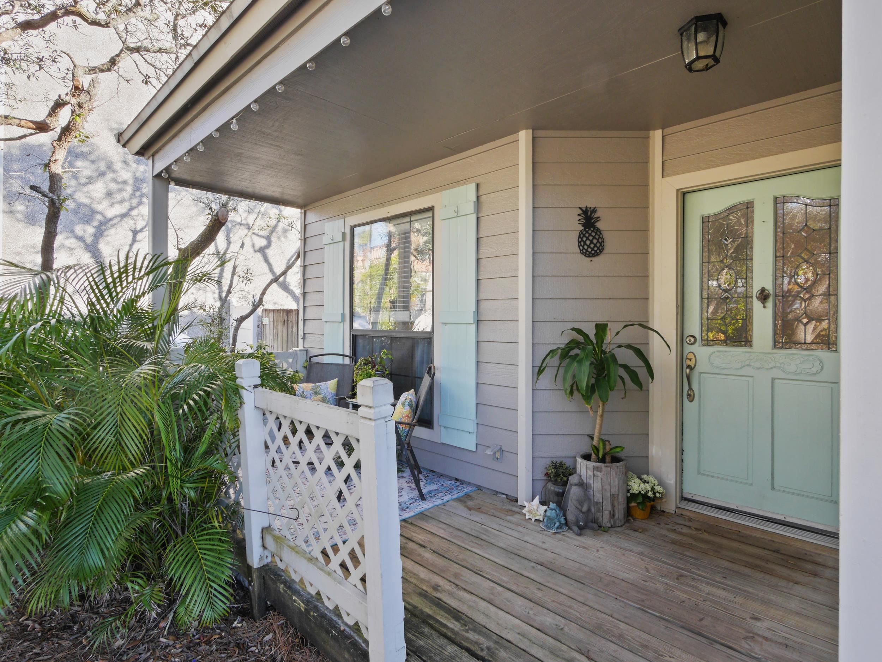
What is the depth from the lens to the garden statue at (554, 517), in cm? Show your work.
Edges: (553, 503), (553, 532)
True size across the view ≈ 17.9 cm
Size in pixels = 532 − 503 = 29 px
Focal length ≈ 460 px
Distance = focal length × true size / size in pixels = 460 × 17.9 / 29 = 283.9 cm
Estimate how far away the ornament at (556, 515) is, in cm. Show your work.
Edges: (553, 503), (553, 532)
True size across the view ≈ 18.0 cm
Size in pixels = 532 − 503 = 29 px
Distance = focal length × true size / size in pixels = 460 × 18.0 / 29 = 285.5 cm
